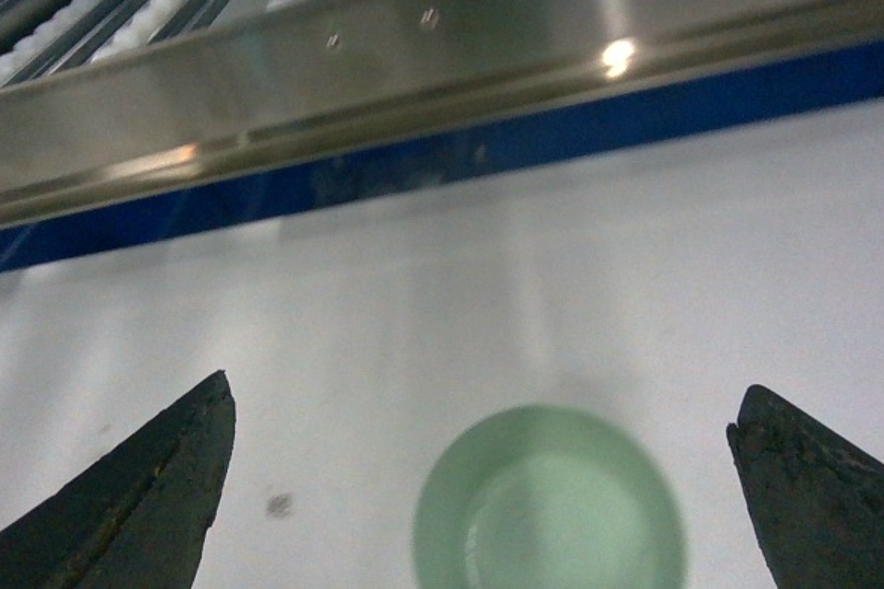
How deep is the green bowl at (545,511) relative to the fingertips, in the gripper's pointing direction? Still 0.130 meters.
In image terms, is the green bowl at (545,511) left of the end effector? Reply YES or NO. NO
